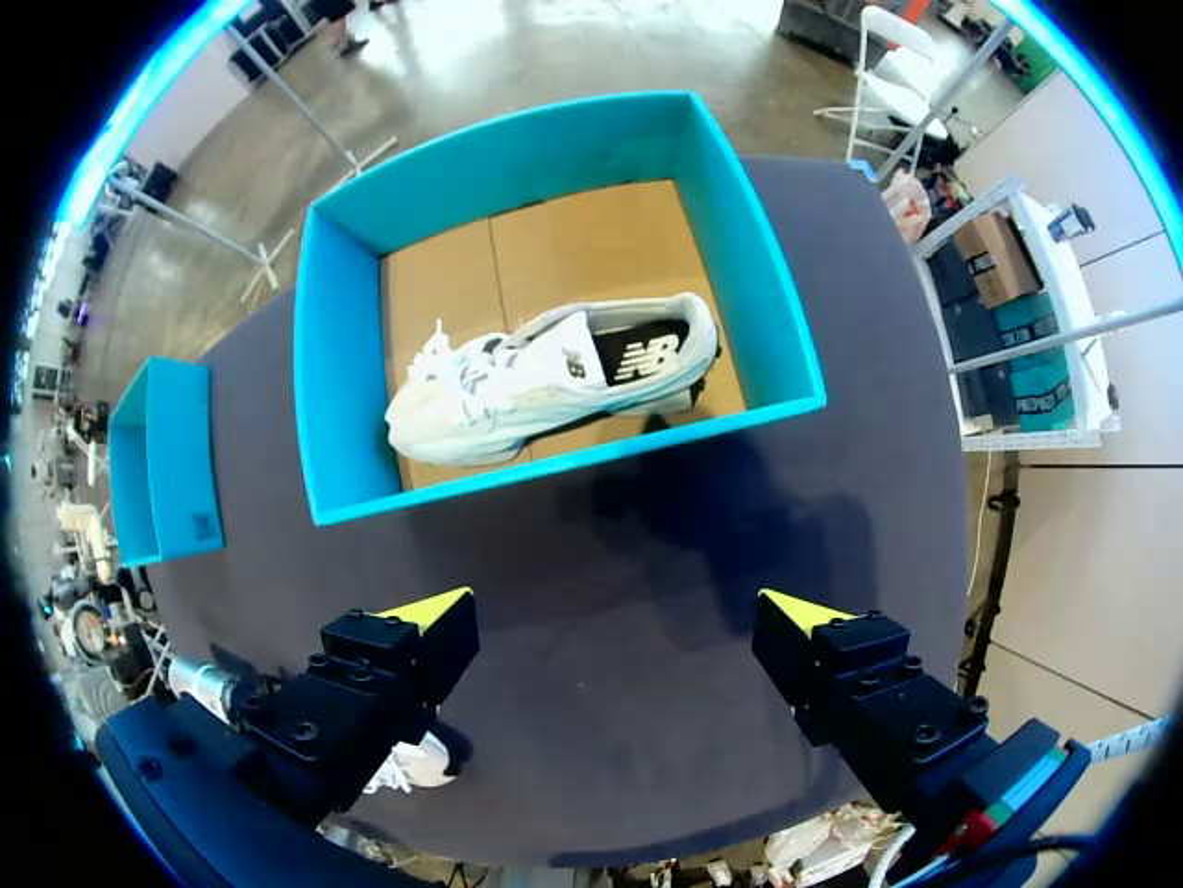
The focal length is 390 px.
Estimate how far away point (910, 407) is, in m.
0.364
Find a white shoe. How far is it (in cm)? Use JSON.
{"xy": [555, 380], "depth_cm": 25.2}
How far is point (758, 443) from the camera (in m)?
0.363
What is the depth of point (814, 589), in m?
0.363
